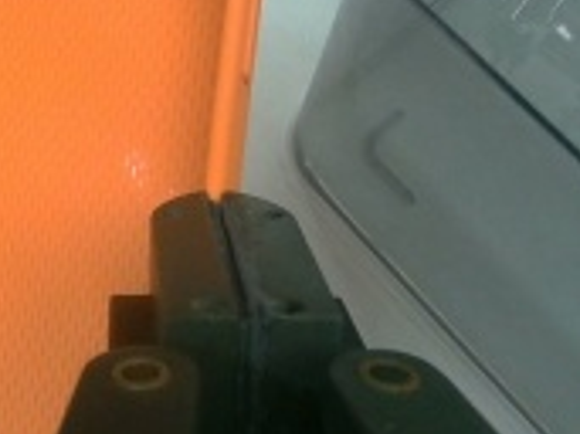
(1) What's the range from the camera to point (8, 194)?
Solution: That's 110 millimetres.
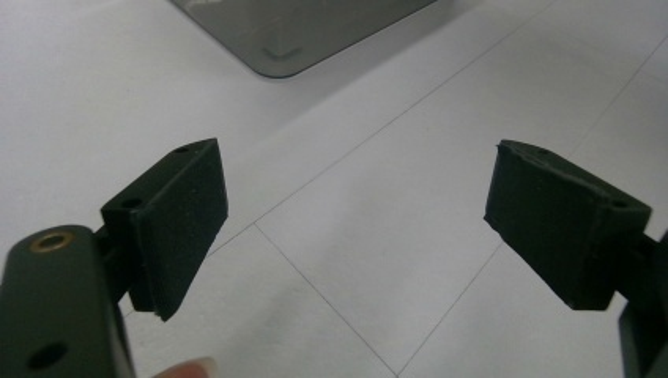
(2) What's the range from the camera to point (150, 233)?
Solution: That's 69 millimetres.
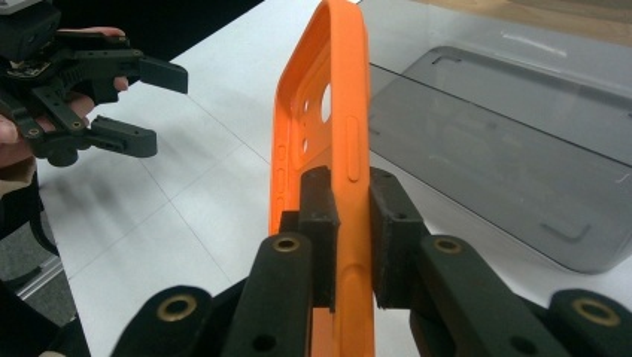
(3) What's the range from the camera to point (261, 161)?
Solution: That's 317 millimetres.
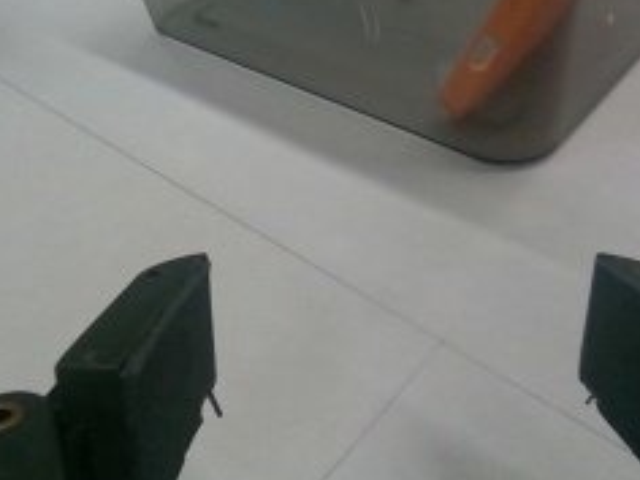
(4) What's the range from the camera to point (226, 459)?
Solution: That's 152 millimetres.
